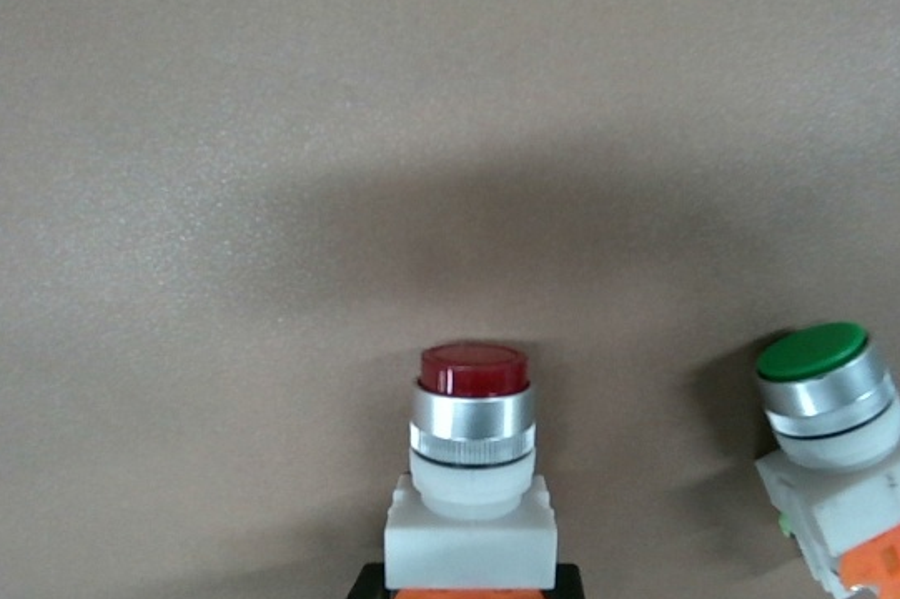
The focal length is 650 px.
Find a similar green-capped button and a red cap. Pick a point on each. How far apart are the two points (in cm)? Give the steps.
Similar green-capped button: pixel (812, 351), depth ≈ 14.9 cm
Red cap: pixel (461, 368), depth ≈ 13.9 cm
Offset in the image plane ≈ 8.1 cm
Depth offset = 14.9 - 13.9 = 1.0 cm
Straight-line distance = √(offset in the image plane² + depth offset²) = √(8.1² + 1.0²) = 8.2 cm
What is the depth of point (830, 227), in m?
0.158
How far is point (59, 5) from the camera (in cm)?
13.4
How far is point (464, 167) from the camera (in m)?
0.148
